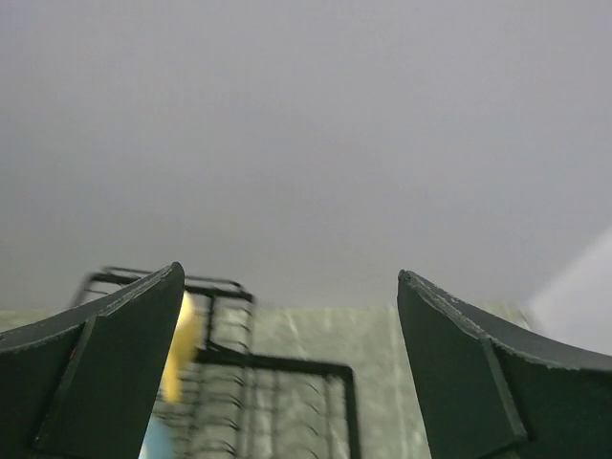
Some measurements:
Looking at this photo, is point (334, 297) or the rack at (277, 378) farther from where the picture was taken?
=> point (334, 297)
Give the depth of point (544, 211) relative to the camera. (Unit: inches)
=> 27.2 in
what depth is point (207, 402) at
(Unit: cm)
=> 59.9 cm
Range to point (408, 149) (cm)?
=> 54.1 cm
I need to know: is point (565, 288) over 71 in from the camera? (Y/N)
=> N
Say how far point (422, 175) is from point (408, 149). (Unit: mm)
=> 61 mm
